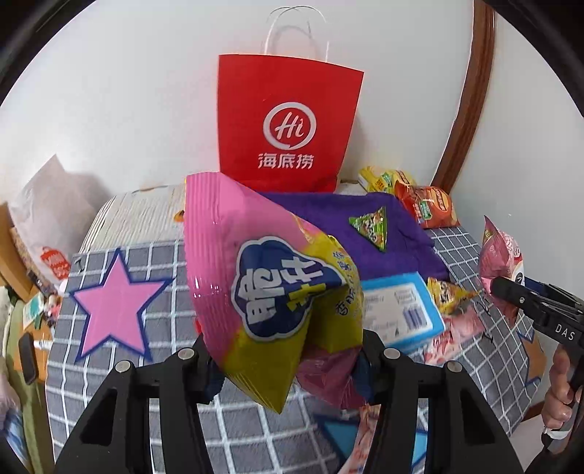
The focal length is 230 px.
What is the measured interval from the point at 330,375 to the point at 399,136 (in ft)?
2.033

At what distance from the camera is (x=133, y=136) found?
1.082 ft

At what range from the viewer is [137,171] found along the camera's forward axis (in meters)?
0.388

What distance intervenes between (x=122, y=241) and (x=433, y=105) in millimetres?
808

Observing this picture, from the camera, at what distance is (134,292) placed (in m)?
0.249

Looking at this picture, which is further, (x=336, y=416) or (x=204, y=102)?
(x=204, y=102)

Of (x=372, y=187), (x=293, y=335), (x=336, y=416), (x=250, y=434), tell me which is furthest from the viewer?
(x=372, y=187)

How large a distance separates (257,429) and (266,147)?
38.3 cm

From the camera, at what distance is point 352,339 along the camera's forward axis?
0.080m

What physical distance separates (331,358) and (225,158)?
342 mm

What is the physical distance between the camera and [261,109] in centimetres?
28.2

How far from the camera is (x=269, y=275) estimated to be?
2.66 inches

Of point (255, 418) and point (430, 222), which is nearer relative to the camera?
point (255, 418)

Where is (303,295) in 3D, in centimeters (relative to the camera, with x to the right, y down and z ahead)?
(0.5, 1.3, 6.8)

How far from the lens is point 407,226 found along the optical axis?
381 millimetres

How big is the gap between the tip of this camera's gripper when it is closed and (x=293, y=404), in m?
0.133

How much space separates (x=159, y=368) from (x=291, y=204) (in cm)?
34.5

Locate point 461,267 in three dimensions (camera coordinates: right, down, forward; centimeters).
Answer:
(35.5, 3.0, 36.0)

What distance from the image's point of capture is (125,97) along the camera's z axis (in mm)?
265

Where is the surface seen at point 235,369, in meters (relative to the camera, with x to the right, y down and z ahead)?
(-0.018, 0.040, 0.069)

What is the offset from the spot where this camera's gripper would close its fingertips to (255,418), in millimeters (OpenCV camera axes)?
(-32, 128, 45)

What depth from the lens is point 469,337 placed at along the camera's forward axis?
0.251 m

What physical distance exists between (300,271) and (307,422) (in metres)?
0.196

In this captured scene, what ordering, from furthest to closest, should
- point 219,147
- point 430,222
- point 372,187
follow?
point 372,187
point 430,222
point 219,147

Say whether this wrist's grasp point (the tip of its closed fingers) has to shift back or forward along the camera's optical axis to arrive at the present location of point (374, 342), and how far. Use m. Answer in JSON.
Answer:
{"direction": "back", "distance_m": 0.044}

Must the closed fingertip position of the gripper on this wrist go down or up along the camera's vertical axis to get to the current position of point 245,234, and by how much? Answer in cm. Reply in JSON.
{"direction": "up", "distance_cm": 4.1}

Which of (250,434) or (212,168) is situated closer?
(250,434)
